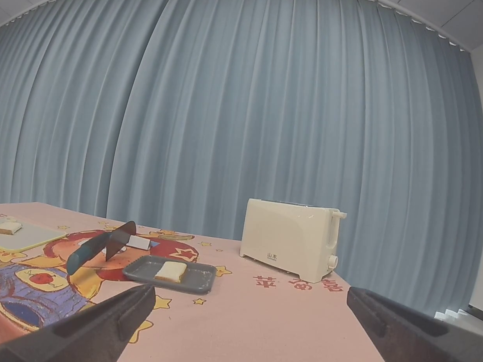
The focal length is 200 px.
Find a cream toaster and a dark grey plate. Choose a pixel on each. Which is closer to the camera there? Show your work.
Cream toaster: at (293, 238), depth ≈ 42.9 cm
Dark grey plate: at (199, 276), depth ≈ 35.9 cm
Comparison: 35.9 < 42.9
Closer to the camera: dark grey plate
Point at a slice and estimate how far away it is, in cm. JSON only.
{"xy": [173, 270], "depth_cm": 33.9}
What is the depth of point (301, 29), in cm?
121.9
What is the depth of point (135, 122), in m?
1.163
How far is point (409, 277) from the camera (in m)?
1.234
